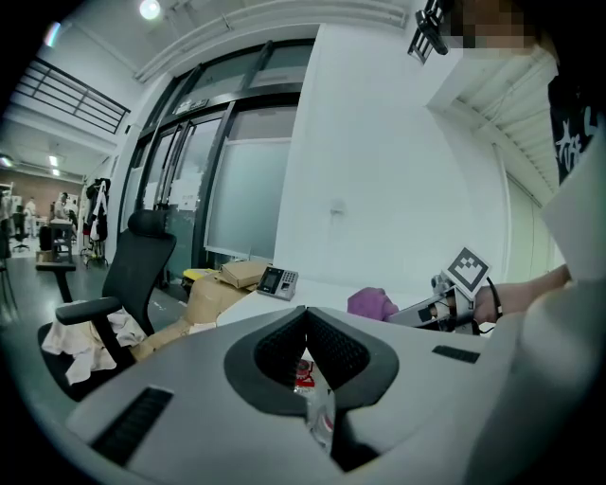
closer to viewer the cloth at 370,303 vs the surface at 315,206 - The cloth at 370,303.
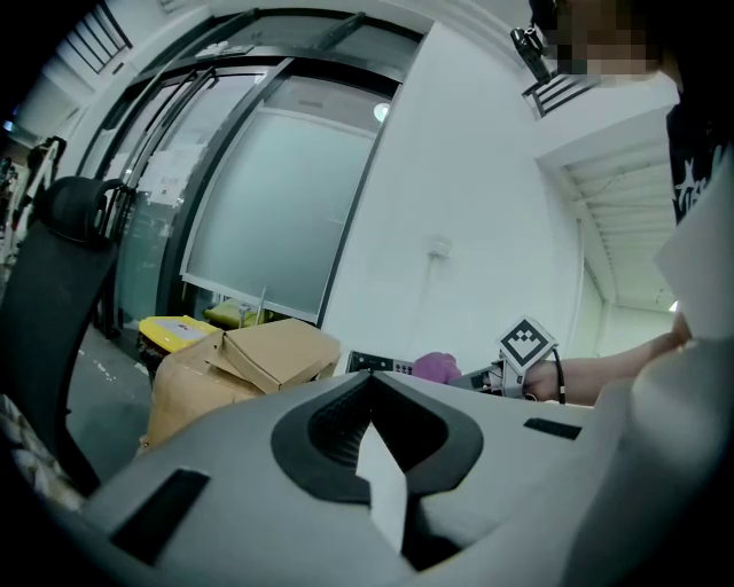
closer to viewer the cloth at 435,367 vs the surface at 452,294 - The cloth at 435,367.
